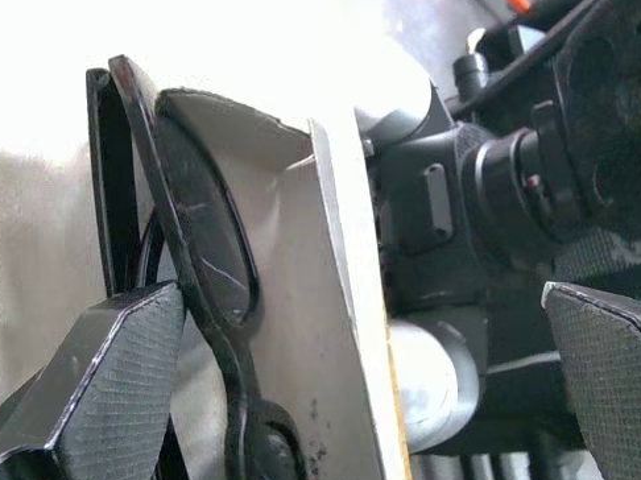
Between the point at (396,264) and the point at (592,331), the one more in the foreground is the point at (592,331).
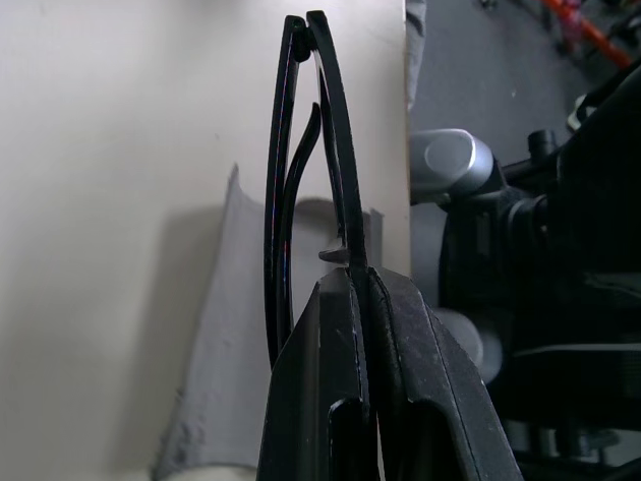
Between the point at (181,49) and the point at (41,245), the one more in the foreground is the point at (41,245).
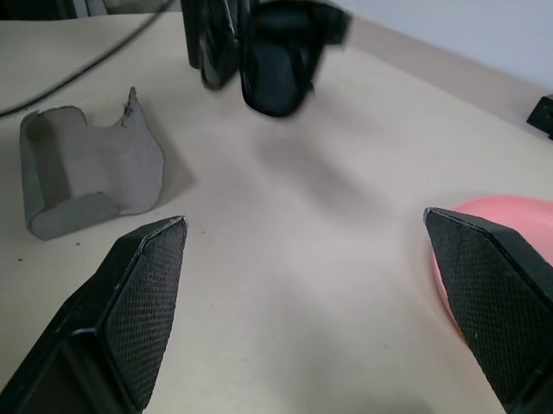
Between the point at (290,390) and the point at (127,270), the one more in the foreground is the point at (127,270).
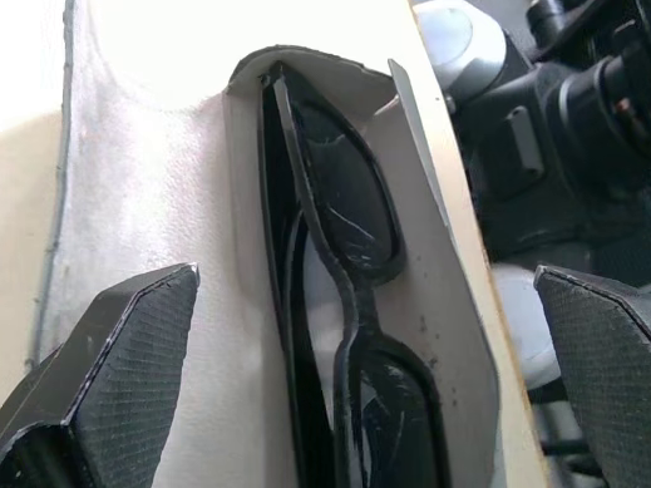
Between the point at (42,132) and the point at (200,106), the one more in the foreground is the point at (42,132).
